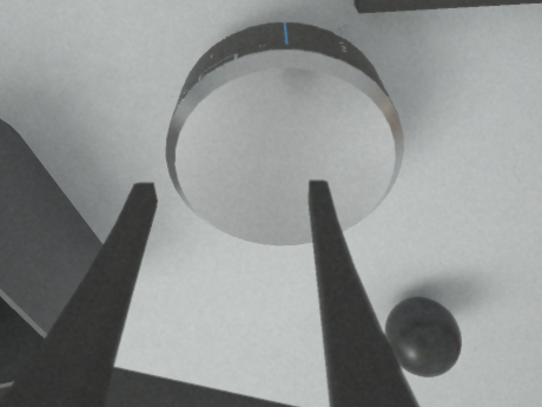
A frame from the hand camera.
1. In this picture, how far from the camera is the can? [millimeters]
147 mm.
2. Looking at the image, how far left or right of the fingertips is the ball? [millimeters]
Right: 86 mm.
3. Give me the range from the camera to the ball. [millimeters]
220 mm.
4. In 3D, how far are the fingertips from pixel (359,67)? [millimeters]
58 mm.
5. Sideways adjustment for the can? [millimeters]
Right: 14 mm.
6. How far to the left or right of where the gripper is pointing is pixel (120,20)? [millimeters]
Left: 44 mm.
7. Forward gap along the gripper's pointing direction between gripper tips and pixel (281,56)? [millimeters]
37 mm.
